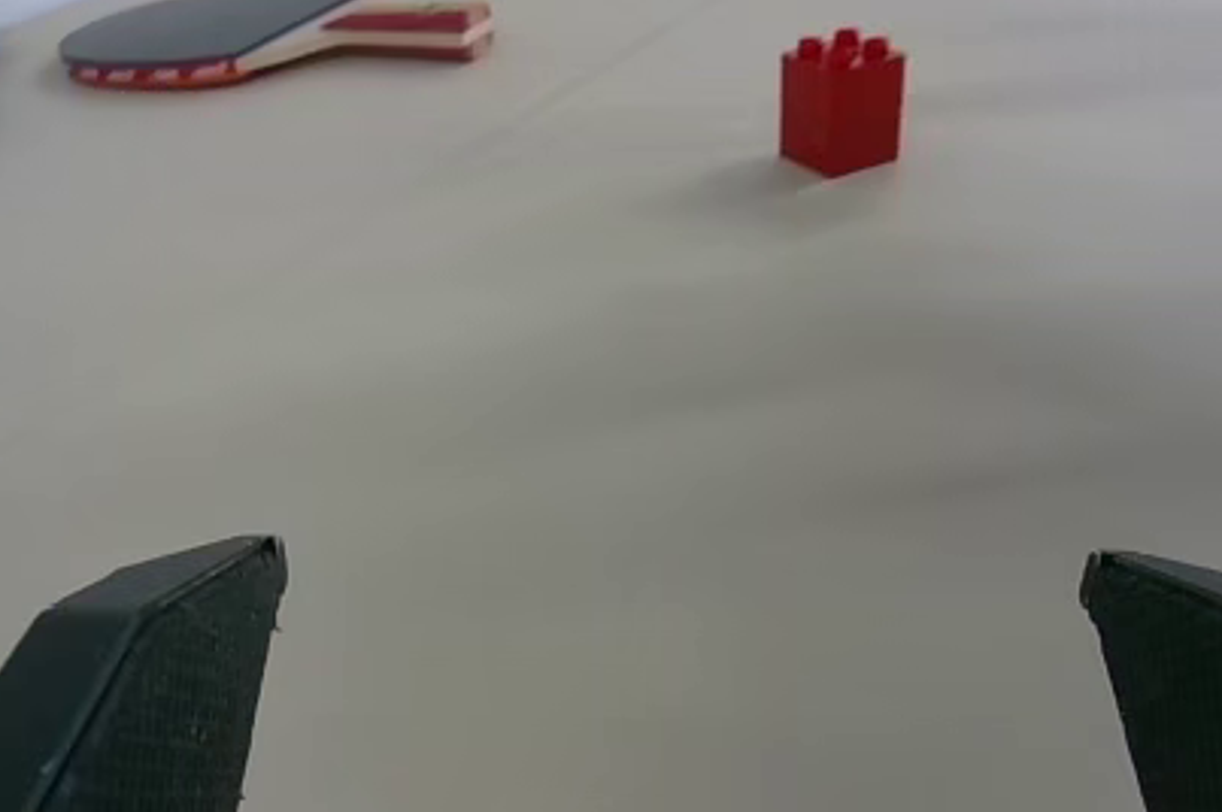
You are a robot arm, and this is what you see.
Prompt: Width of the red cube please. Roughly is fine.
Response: 4 centimetres

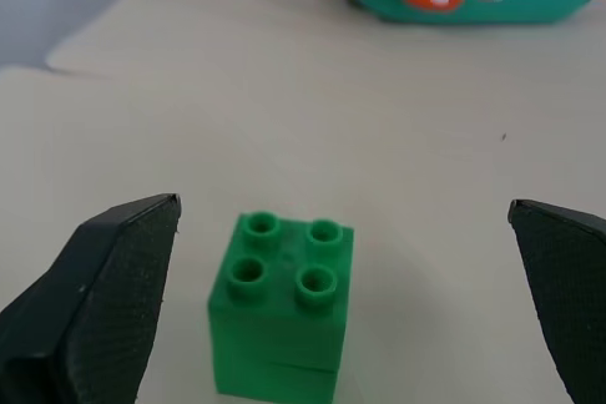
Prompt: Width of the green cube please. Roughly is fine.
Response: 3 centimetres

